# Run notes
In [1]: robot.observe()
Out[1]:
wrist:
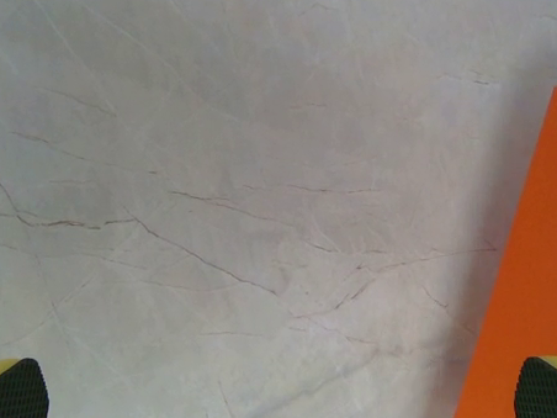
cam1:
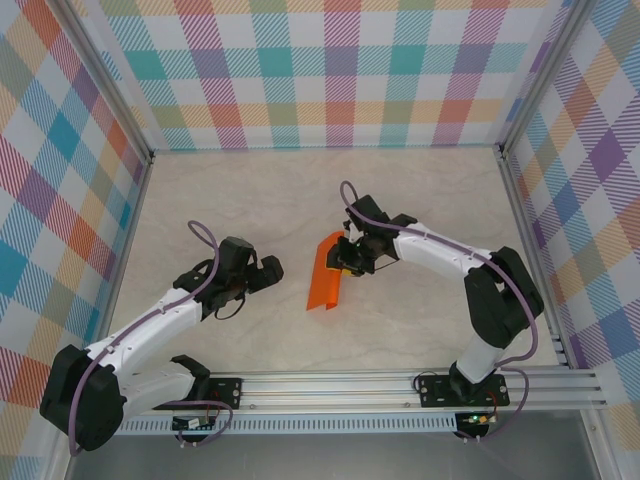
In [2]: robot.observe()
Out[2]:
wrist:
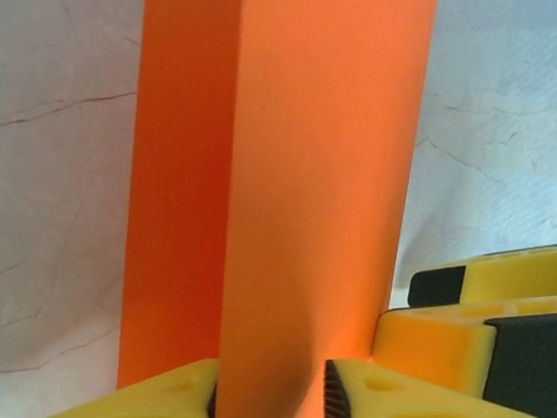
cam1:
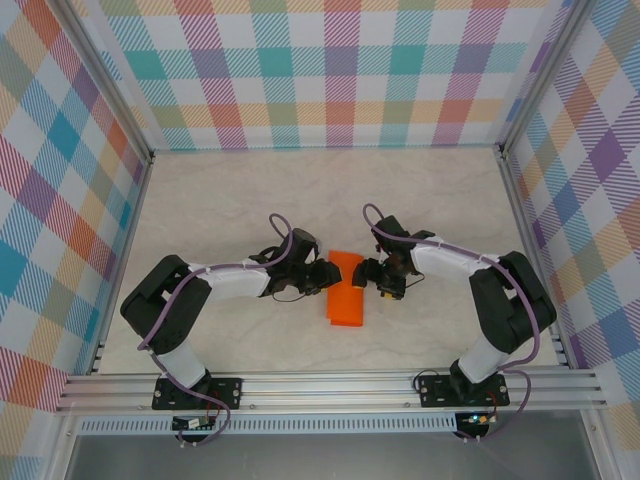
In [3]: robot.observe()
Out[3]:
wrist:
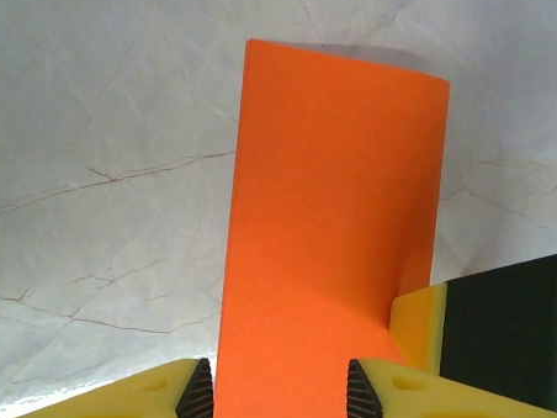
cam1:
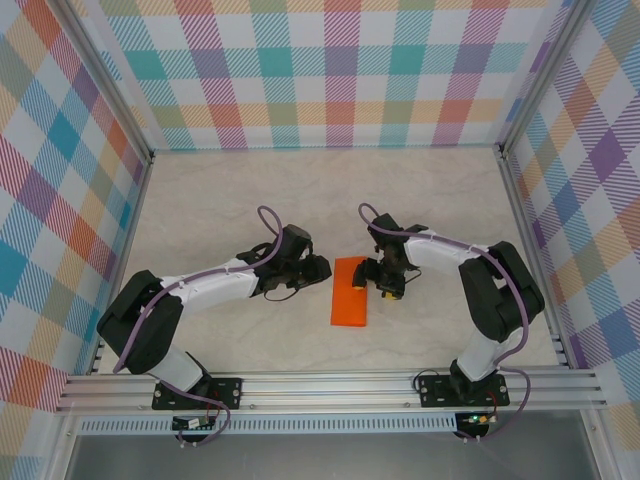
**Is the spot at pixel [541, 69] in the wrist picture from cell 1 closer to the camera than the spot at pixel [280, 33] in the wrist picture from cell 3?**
No.

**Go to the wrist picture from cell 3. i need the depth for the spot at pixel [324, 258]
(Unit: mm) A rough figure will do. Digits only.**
183

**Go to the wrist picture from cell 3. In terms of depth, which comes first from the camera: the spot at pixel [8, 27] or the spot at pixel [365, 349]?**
spot at pixel [8, 27]

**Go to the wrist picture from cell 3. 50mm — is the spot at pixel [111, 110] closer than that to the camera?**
No.

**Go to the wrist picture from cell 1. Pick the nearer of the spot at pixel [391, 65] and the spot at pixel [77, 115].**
spot at pixel [77, 115]

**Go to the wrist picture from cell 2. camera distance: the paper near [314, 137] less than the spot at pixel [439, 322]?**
Yes.

